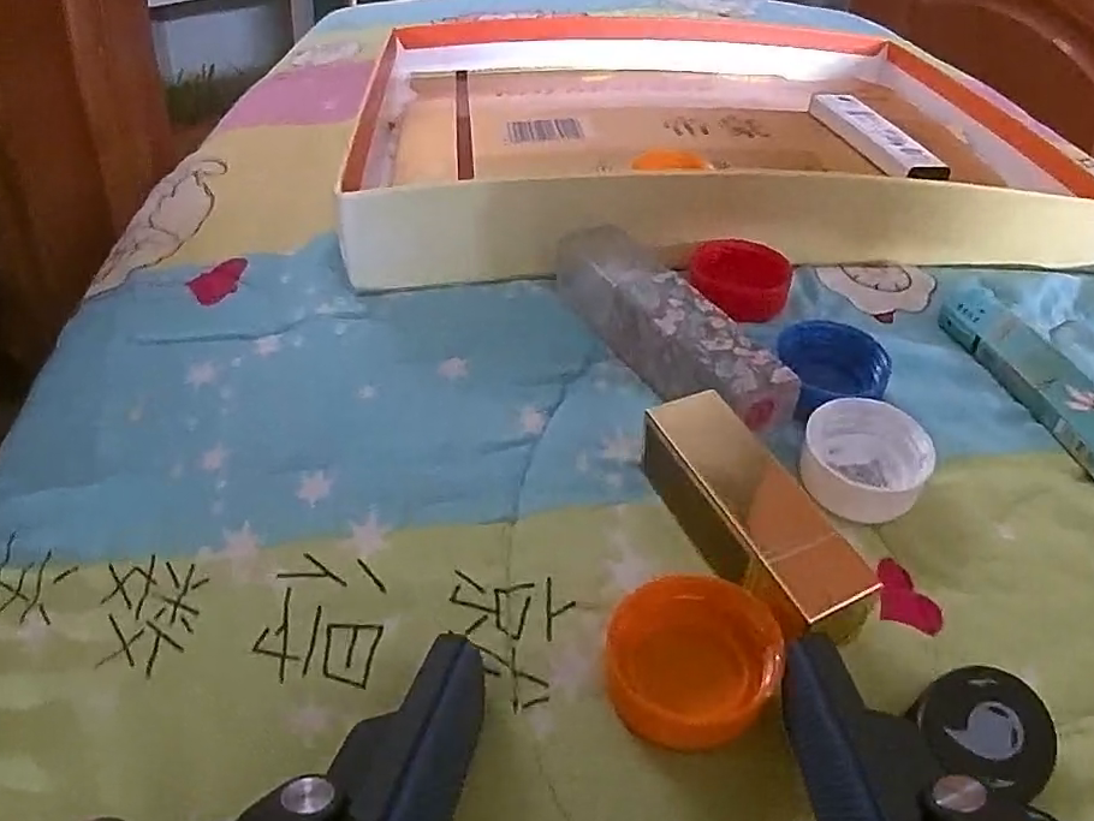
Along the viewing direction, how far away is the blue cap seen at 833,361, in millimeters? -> That's 192 millimeters.
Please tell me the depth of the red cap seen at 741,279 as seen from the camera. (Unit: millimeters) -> 219 millimeters from the camera.
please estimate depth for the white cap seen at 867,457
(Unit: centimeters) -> About 16.0 centimeters.
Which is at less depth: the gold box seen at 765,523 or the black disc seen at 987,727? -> The black disc is nearer.
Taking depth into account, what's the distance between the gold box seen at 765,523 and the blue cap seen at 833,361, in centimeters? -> ~7.4 centimeters
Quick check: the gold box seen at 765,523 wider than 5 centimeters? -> no
